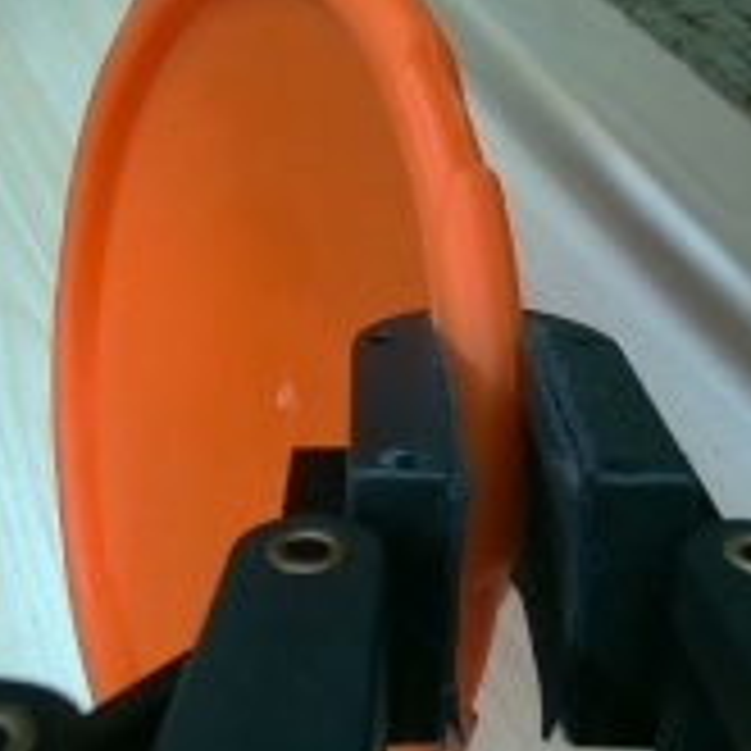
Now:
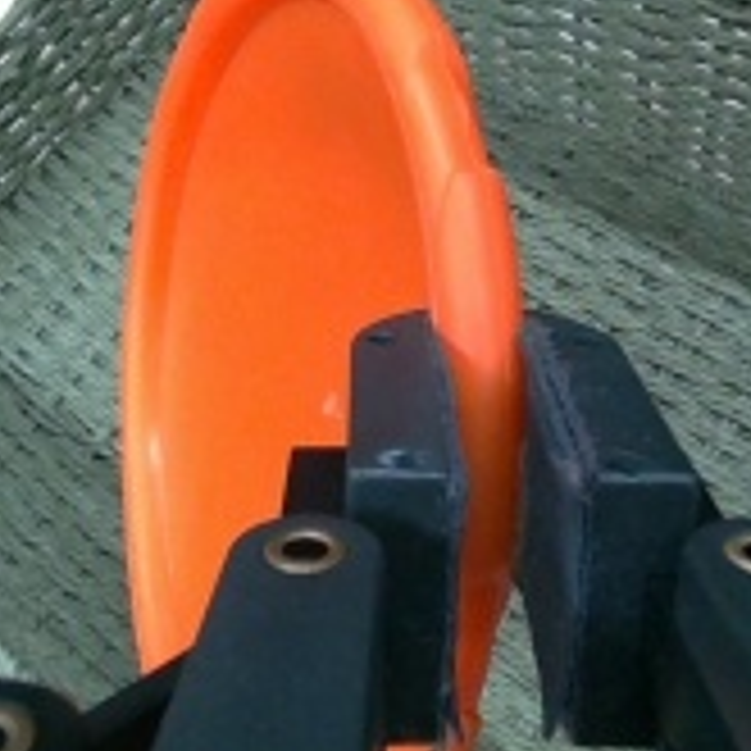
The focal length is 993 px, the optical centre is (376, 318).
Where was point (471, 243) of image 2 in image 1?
moved
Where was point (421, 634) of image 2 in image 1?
on the gripper
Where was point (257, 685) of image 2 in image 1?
on the gripper
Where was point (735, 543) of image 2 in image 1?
on the gripper
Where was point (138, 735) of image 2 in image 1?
on the gripper
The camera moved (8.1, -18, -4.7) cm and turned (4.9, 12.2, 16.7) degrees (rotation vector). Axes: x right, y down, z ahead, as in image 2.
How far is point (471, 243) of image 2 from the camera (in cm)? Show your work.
Match in image 1: it moved, so can't triangulate
Estimated depth ≈ 9.7 cm
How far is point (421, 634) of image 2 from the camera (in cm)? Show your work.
Match in image 1: it moves with the camera, so can't triangulate
Estimated depth ≈ 7.6 cm
